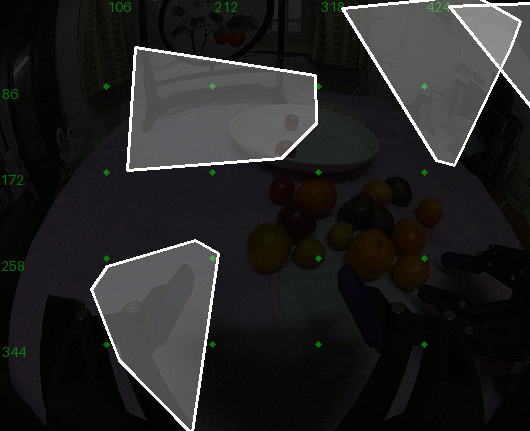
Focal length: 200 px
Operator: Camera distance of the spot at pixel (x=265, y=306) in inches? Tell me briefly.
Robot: 6.0 inches.
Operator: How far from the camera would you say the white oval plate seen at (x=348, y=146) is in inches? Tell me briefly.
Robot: It's about 13.1 inches away.
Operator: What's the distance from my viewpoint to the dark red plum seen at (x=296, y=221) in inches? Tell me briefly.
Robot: I'd estimate 7.1 inches.
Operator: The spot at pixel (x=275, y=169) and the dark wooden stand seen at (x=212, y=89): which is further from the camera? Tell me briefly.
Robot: It's the dark wooden stand seen at (x=212, y=89).
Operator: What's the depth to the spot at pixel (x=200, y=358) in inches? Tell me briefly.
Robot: About 4.7 inches.
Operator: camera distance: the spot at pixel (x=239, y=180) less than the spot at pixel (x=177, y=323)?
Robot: no
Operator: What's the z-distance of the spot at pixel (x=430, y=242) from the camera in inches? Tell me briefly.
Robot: 7.5 inches, roughly.
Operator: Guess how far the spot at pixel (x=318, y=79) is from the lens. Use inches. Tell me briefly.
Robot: 38.2 inches.
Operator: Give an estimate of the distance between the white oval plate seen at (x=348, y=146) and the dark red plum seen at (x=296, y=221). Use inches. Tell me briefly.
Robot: About 9.1 inches apart.
